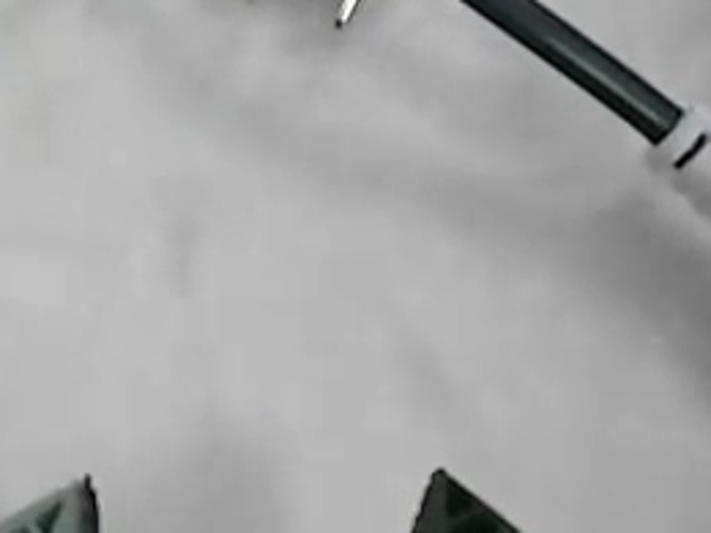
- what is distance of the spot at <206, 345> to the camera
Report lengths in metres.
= 0.141
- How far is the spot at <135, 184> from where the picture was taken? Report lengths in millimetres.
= 146
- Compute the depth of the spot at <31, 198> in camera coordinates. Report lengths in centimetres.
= 14.5
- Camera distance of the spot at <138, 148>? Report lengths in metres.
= 0.146
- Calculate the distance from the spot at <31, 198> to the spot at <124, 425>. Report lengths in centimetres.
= 3.0
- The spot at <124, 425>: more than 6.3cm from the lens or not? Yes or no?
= Yes.
